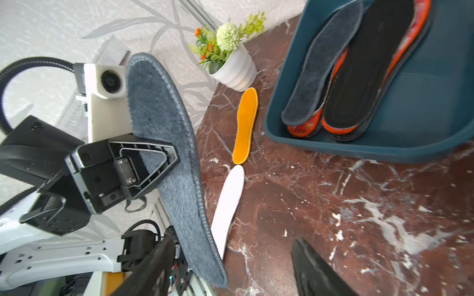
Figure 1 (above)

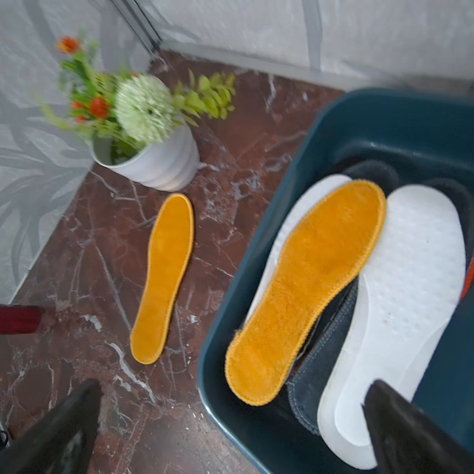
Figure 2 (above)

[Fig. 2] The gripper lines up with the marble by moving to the left.
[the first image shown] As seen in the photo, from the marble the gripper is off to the left.
